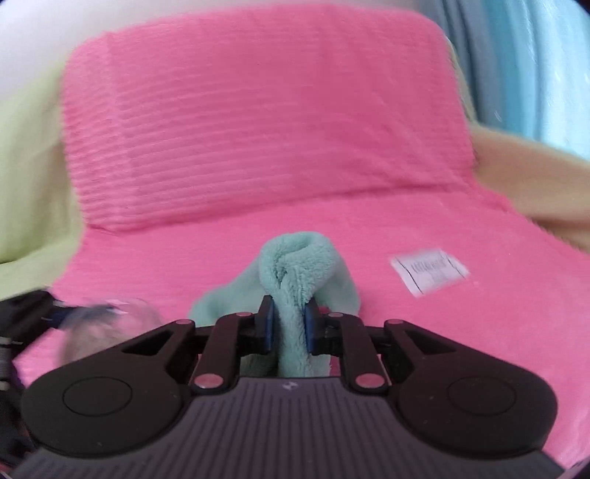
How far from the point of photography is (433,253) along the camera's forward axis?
1.006 ft

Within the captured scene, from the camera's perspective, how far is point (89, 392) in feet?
0.148

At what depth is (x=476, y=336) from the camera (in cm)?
18.3

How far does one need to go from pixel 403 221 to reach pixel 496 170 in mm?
334

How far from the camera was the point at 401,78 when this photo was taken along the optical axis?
0.465 m

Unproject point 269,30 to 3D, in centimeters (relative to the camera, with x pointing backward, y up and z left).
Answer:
(-41.1, 40.5, 4.3)

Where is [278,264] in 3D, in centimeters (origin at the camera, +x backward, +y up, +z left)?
(-12.5, -0.9, 0.6)

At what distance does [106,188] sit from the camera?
451 millimetres

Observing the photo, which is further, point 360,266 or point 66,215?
point 66,215

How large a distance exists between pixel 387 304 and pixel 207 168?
0.374 meters

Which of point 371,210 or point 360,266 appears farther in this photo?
point 371,210

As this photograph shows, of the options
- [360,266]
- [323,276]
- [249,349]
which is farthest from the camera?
[360,266]

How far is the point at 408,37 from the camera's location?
0.450 metres

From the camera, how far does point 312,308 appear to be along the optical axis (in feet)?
0.357

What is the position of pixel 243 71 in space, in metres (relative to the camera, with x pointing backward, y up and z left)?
(-0.418, 0.304, 0.086)

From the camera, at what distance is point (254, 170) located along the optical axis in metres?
0.473

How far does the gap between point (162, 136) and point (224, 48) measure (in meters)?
0.198

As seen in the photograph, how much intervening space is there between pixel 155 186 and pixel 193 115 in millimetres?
145

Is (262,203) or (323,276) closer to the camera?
(323,276)

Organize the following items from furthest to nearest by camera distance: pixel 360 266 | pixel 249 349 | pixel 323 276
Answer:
pixel 360 266
pixel 323 276
pixel 249 349

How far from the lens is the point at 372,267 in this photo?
0.977 ft

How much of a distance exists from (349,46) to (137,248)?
0.540 metres

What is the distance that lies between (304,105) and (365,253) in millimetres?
294
